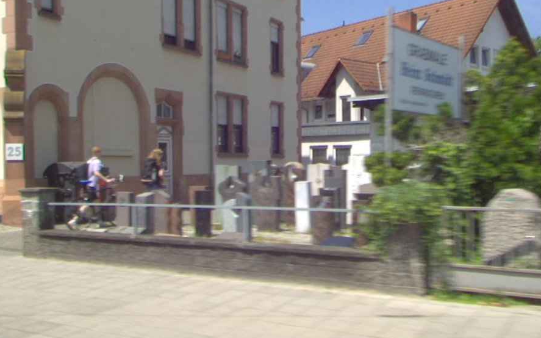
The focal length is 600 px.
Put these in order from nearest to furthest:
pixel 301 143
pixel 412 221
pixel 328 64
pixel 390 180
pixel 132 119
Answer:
pixel 412 221 < pixel 390 180 < pixel 132 119 < pixel 301 143 < pixel 328 64

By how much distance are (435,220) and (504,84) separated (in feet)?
13.3

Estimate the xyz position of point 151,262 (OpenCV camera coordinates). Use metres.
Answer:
(-1.59, 1.20, 8.02)

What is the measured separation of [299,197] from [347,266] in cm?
439

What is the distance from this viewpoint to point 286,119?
26.0 meters

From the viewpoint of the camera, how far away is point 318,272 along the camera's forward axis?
6.74 meters

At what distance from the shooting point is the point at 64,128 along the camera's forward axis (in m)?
15.6

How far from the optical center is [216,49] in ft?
70.3

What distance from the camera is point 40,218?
930 cm

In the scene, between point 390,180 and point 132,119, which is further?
point 132,119

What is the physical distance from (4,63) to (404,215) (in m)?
11.9

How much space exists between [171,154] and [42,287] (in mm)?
12618

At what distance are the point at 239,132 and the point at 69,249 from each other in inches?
576

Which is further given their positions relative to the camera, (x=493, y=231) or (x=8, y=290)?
(x=8, y=290)

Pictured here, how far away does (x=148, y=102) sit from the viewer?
60.1ft

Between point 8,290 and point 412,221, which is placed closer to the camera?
point 412,221

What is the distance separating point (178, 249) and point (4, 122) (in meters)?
8.84

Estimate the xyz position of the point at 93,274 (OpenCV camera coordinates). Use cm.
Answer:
(-233, 133, 784)

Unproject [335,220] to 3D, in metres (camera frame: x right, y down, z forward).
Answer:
(1.14, 0.86, 10.38)

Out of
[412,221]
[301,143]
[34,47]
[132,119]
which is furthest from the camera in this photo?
[301,143]

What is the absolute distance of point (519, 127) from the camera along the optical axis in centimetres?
756

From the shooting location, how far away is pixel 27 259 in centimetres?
905

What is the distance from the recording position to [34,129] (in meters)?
14.9
